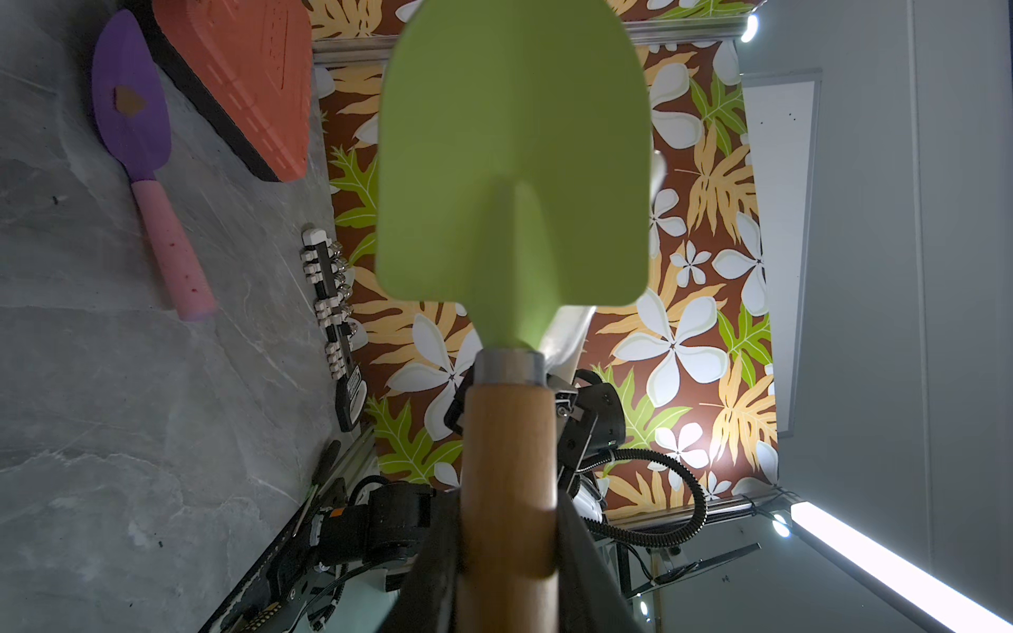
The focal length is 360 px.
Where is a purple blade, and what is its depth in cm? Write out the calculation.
Position in the image: (135, 135)
Edges: (93, 106), (162, 88)
Span in pixels = √((162 - 93)² + (106 - 88)²) = 71 px
Real span ≈ 5.6 cm
Depth = focal length · real span / span in pixels = 360 · 5.6 / 71 = 28.4 cm
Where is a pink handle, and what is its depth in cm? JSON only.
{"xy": [184, 278], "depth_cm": 27.1}
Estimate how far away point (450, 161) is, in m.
0.094
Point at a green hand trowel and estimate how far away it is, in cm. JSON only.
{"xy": [515, 108], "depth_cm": 9.2}
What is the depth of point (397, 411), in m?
0.773
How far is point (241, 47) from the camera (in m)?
0.333
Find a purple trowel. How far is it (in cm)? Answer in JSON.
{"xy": [128, 97], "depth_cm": 26.7}
